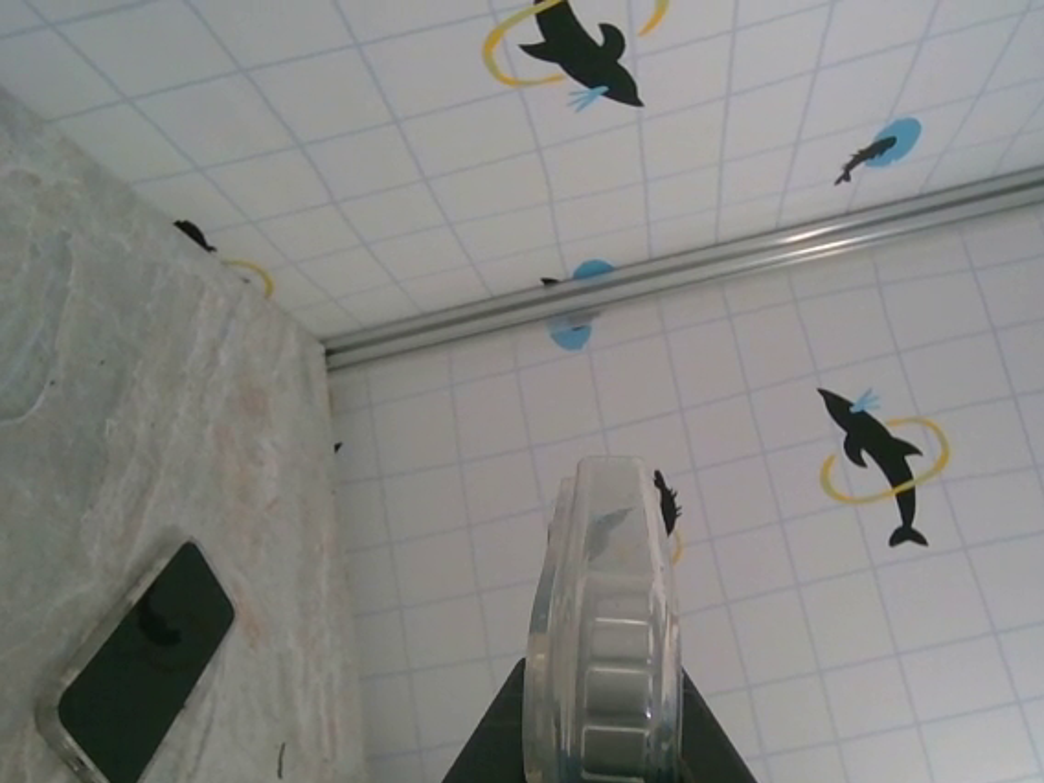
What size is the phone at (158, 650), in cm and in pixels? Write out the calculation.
True span ≈ 14.4 cm
Edge pixels: (71, 767), (214, 576)
Apparent span = √((214 − 71)² + (767 − 576)²) = 239 px
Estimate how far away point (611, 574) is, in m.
0.077
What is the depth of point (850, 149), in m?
0.676
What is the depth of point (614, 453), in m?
0.789
